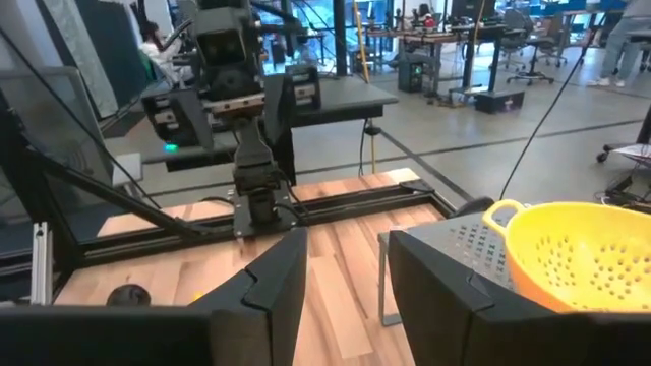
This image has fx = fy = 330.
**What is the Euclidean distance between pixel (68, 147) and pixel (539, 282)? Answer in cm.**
That's roughly 166.0 cm.

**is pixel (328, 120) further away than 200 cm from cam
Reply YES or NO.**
NO

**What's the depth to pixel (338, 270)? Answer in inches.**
Depth: 22.3 in.

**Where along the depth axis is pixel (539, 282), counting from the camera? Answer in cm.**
It's about 21.9 cm away.

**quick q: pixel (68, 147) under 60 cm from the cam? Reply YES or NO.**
NO

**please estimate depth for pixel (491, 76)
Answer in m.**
Estimated at 4.463 m.

